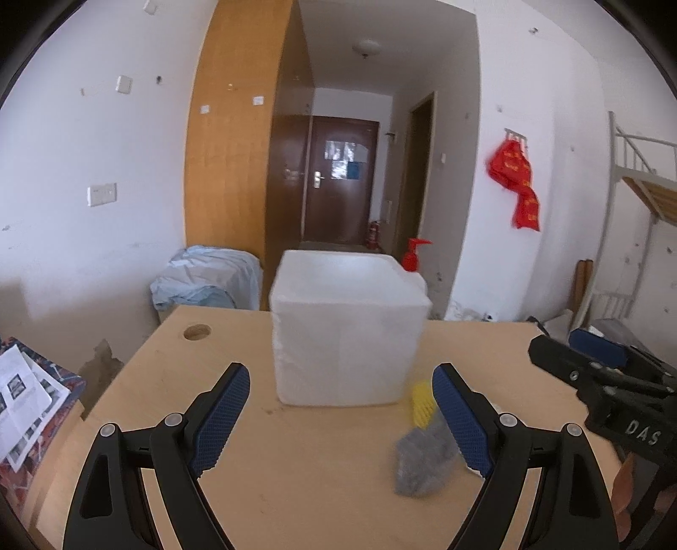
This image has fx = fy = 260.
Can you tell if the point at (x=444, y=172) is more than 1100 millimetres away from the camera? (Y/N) Y.
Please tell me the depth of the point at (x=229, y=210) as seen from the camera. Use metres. 1.486
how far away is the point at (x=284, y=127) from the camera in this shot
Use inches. 63.9
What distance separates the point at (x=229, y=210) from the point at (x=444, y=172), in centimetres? 159.5
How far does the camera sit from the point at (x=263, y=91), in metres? 1.168
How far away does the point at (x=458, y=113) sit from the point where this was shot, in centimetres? 142.6
